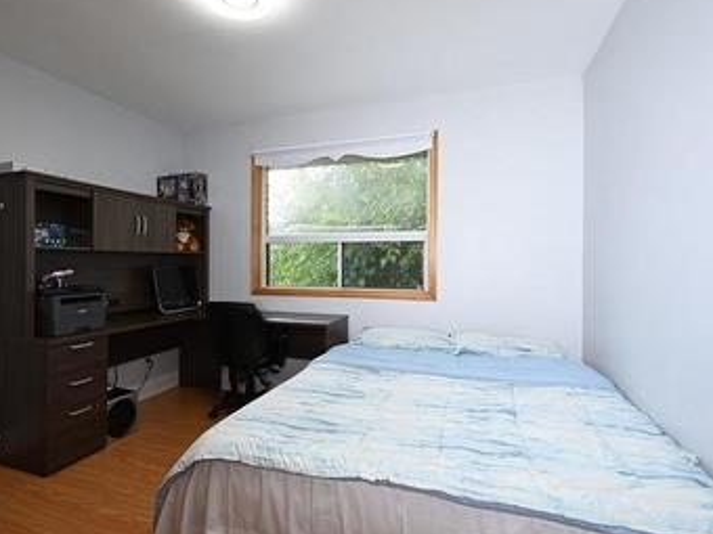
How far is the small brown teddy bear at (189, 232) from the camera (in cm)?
359.2
